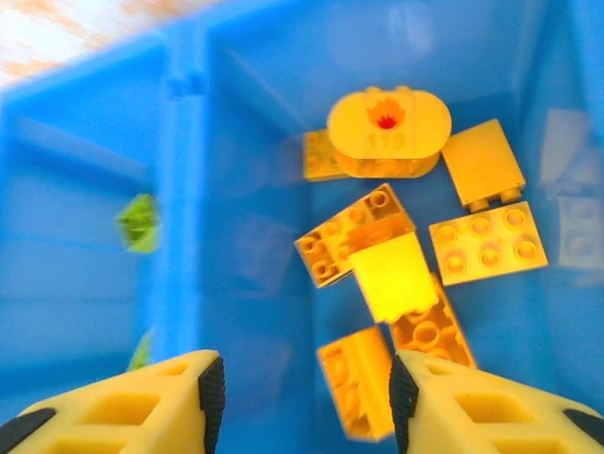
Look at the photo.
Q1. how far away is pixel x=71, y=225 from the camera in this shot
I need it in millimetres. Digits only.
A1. 261

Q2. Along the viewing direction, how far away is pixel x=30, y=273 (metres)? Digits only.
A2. 0.235

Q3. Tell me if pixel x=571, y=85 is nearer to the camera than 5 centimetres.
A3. No.

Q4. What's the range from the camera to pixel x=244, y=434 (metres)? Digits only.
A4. 0.163

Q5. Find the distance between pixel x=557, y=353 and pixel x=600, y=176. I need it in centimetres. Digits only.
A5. 10.5

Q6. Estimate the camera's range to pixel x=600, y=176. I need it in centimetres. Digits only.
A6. 10.5

